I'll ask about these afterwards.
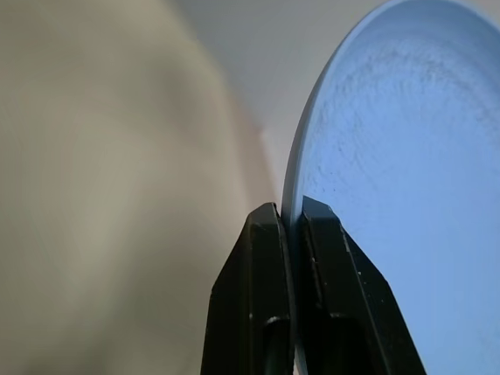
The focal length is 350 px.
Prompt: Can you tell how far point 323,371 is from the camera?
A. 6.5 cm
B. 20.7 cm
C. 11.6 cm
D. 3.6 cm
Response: A.

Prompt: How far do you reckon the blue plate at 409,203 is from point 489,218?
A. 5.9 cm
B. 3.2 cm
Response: A.

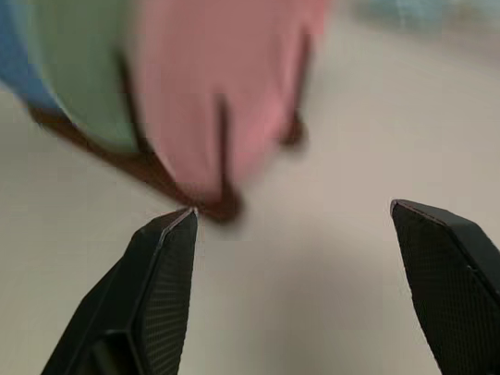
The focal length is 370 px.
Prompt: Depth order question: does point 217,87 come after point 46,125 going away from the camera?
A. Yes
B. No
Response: B.

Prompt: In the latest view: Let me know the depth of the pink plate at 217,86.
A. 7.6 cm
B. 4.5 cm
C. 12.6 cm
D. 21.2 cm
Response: D.

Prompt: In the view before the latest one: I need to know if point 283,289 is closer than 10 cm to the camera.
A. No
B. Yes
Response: B.

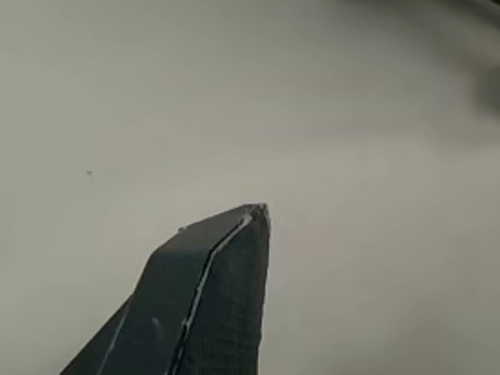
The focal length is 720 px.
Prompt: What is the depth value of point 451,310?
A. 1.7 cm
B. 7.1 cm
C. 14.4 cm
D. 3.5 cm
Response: C.

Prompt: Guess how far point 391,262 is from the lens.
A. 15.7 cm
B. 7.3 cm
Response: A.

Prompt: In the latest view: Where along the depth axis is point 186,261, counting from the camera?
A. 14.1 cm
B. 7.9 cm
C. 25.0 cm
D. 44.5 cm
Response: B.

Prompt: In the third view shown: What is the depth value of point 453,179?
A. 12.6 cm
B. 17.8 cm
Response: B.

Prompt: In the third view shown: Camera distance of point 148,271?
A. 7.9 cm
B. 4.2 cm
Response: A.

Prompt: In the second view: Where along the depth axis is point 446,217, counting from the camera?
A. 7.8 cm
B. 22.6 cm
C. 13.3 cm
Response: A.

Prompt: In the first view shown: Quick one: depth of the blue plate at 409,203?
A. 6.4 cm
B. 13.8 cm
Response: B.

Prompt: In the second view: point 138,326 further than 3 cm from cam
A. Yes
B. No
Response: A.

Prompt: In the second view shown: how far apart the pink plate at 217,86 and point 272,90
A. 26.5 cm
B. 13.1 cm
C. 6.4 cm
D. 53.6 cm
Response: C.

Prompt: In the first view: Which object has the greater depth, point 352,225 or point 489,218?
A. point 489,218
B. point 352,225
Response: A.

